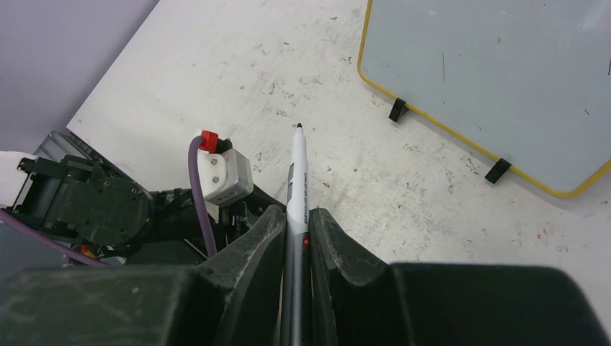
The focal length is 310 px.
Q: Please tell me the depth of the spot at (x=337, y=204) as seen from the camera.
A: The spot at (x=337, y=204) sits about 42 cm away.
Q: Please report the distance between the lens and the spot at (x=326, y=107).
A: Close to 48 cm.
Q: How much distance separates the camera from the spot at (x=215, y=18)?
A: Close to 64 cm.
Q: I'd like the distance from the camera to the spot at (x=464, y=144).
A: About 40 cm.
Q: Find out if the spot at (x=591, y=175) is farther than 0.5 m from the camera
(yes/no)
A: No
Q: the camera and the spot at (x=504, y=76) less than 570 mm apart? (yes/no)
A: Yes
